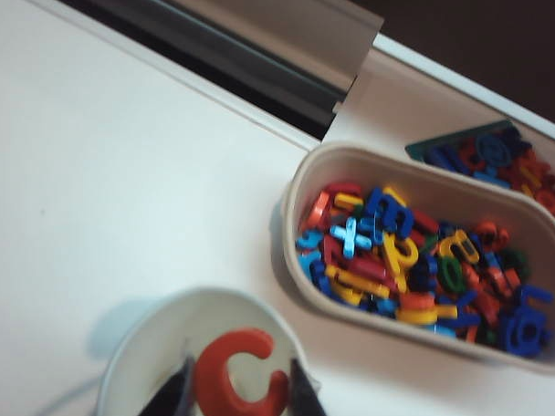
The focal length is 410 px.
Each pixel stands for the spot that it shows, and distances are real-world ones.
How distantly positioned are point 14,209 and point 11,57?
0.422 feet

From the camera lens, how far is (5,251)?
0.234 meters

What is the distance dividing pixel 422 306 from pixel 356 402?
0.066 m

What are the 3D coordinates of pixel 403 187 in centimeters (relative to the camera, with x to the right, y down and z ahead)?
(8.7, -1.4, 28.4)

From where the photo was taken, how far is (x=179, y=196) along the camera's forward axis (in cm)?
27.7

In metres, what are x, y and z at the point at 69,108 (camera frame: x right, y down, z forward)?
(-0.145, -0.070, 0.292)

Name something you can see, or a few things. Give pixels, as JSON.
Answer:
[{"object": "paper cup", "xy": [197, 349]}]

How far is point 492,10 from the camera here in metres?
0.326

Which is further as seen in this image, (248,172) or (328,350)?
(248,172)

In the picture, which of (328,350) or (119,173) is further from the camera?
(119,173)

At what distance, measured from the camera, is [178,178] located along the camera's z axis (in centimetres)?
28.4

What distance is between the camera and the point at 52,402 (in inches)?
8.03

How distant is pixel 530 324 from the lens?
9.73 inches

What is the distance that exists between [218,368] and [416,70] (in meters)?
0.383

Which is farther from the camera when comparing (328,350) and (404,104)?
(404,104)

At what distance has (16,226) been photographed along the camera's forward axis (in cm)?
24.2

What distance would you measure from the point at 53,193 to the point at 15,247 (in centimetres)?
3.9

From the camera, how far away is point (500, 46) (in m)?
0.346
